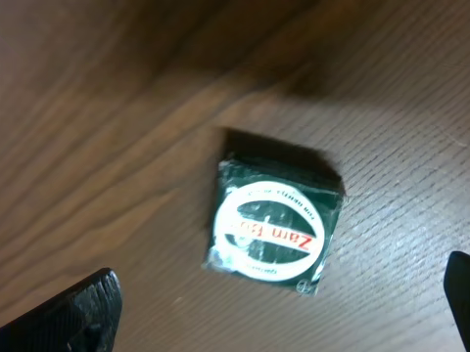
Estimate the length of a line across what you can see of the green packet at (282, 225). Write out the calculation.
Real size: about 5.8 cm
Endpoints: (218, 208), (330, 239)
Size in the image = sqrt((330 - 218)^2 + (239 - 208)^2) = 116 px
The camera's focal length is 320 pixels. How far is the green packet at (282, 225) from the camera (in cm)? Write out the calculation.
Distance from the camera = focal length * real size / size in the image = 320 * 5.8 / 116 = 16.0 cm
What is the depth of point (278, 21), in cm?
15.5
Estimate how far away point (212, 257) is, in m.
0.168
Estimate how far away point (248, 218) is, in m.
0.159
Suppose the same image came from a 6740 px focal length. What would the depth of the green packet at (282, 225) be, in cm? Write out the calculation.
Distance from the camera = focal length * real size / size in the image = 6740 * 5.8 / 116 = 337.0 cm
